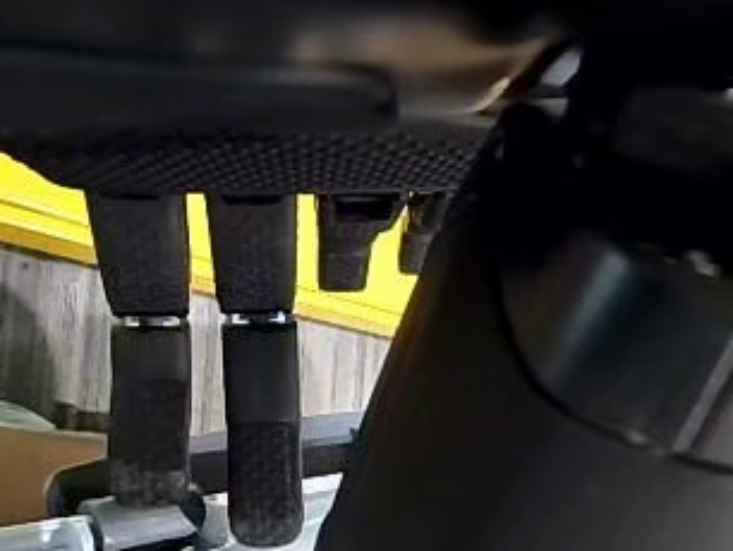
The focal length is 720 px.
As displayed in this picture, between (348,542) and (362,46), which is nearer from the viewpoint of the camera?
(362,46)

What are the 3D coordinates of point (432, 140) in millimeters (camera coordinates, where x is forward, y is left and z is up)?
(85, -7, 15)

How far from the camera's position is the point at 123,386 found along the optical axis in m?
0.142

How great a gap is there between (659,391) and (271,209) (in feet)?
0.285

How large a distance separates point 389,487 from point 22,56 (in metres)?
0.056

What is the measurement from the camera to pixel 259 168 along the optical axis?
3.75 inches

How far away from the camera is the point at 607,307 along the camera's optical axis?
0.063 meters

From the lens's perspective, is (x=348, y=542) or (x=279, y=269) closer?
(x=348, y=542)

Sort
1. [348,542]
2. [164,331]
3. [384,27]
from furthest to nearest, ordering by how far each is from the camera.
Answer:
[164,331]
[348,542]
[384,27]

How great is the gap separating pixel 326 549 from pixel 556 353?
0.042 metres

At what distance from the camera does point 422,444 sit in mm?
76

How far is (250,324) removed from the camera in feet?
0.473

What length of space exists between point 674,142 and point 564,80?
11mm

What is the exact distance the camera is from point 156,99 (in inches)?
2.59

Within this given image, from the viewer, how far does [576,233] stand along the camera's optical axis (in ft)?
0.212

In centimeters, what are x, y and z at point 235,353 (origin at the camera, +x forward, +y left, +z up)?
(14.5, 2.6, -1.6)

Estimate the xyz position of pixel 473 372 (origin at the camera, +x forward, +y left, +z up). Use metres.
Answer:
(0.071, -0.010, -0.010)

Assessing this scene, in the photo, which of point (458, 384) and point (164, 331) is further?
point (164, 331)

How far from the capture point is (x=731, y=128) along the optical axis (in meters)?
0.065

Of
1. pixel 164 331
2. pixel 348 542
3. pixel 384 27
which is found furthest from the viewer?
pixel 164 331

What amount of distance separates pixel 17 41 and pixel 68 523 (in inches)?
4.70

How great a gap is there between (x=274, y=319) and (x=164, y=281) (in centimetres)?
2.4

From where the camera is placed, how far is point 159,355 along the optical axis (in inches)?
5.59
